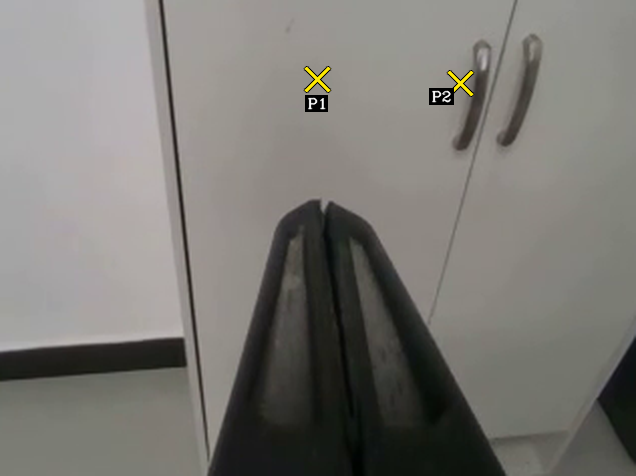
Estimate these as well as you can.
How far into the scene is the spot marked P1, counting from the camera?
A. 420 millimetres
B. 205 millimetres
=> A.
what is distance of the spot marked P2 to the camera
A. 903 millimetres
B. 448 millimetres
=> B.
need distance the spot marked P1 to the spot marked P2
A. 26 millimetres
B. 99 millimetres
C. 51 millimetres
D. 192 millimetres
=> B.
